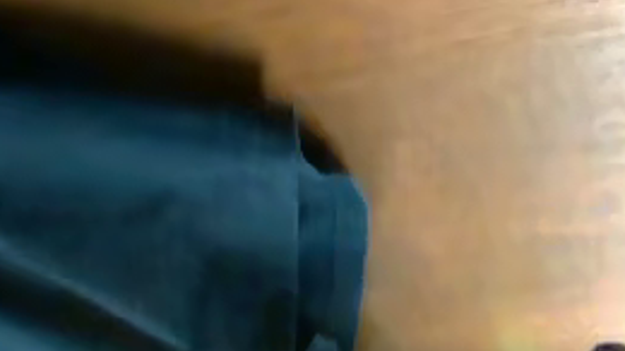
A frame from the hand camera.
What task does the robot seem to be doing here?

Possibly handling or folding cloth

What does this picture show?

A blurry close-up of dark blue material that looks like fabric, lying on a light brown surface.

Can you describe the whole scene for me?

Dark blue material, probably cloth, fills the left side of the view, with a dark shadowy area above it. The rest is a tan, wood-like surface that gets brighter toward the right. The image is blurry, and a small dark shape shows at the bottom right corner.

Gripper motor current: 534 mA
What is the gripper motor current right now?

The gripper motor current is 534 mA.

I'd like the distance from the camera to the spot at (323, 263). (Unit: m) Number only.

0.304

